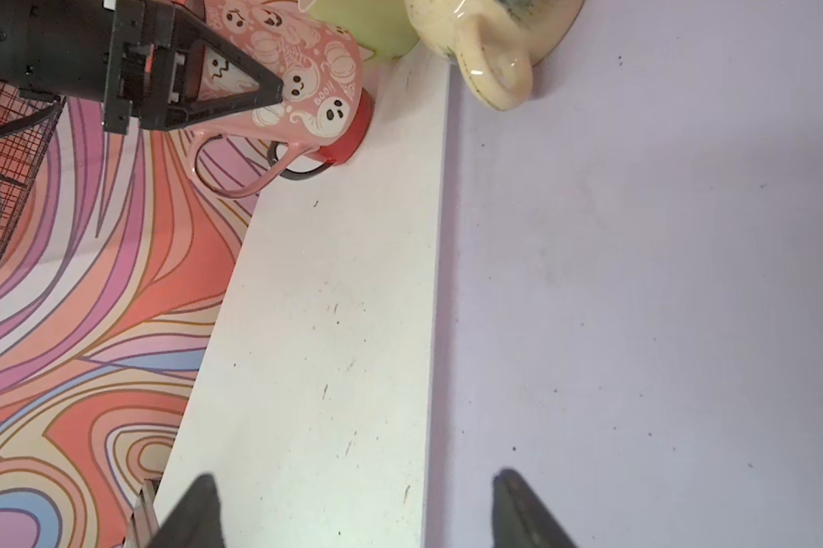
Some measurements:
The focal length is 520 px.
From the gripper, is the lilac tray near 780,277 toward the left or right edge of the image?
Right.
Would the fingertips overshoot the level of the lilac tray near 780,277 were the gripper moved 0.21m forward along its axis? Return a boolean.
True
